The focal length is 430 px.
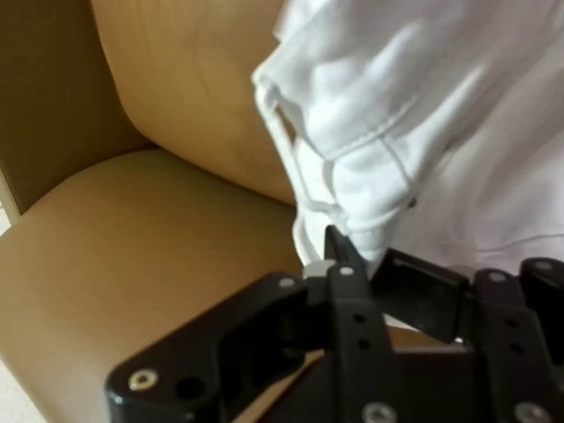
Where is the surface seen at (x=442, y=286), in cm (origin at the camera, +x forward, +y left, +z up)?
(12.3, -4.5, -2.1)

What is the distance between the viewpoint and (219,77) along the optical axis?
0.634 metres

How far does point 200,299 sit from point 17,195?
0.507m

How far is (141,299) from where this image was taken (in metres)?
0.635

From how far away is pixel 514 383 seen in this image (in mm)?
75

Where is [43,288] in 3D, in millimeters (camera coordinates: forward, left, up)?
(699, 391, -126)

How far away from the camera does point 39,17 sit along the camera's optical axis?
75.3 centimetres

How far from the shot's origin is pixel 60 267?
0.724m

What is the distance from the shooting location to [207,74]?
2.125 feet

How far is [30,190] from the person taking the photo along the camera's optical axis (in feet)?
2.856

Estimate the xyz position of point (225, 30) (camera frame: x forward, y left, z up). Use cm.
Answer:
(58.1, 7.7, 24.5)

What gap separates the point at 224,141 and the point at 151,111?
7.70 inches

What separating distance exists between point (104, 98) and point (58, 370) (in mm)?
555

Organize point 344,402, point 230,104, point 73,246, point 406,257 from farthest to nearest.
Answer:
point 73,246, point 230,104, point 406,257, point 344,402

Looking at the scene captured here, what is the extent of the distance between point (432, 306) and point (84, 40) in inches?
35.60

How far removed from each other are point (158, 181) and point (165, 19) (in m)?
0.325

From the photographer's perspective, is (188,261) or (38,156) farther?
(38,156)

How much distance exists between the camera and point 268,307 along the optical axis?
110 millimetres

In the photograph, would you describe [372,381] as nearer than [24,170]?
Yes

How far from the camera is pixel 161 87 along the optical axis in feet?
2.444

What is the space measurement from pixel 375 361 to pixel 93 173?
949 millimetres

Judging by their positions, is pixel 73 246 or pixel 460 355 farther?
pixel 73 246

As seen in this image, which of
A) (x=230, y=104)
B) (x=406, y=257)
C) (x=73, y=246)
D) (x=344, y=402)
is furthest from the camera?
(x=73, y=246)
